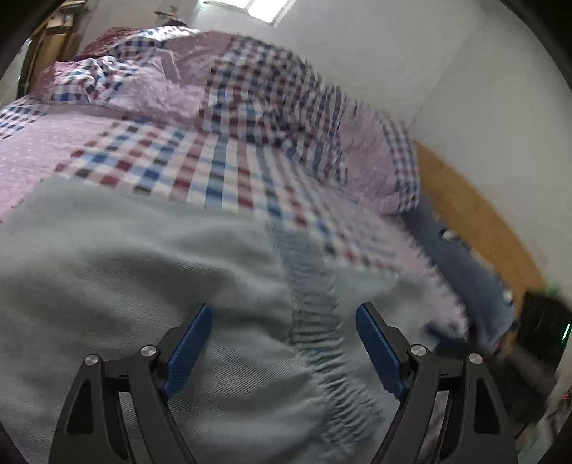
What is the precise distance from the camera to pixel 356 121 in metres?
0.807

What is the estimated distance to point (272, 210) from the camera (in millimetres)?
347

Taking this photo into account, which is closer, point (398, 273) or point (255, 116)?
point (398, 273)

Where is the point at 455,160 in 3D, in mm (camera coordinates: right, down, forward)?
(1029, -517, 922)

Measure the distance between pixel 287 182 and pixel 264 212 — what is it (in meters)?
0.154

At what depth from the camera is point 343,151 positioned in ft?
2.525

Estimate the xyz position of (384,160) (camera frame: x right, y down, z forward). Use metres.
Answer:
(0.402, -0.343, 0.751)

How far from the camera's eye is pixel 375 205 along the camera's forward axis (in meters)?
0.732

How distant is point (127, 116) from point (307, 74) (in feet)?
2.327

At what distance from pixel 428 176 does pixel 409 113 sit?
56.3 centimetres

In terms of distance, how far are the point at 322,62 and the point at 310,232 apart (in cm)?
116.5

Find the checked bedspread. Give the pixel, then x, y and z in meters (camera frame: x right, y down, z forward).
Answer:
(228, 171), at (-0.093, -0.135, 0.365)

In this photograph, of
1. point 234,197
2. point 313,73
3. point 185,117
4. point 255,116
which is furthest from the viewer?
point 313,73

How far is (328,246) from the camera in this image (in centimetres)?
36.1

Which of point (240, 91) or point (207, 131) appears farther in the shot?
point (240, 91)

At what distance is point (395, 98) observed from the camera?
1.083 m

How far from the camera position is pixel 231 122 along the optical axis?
50.2 centimetres

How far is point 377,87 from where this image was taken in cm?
102.5
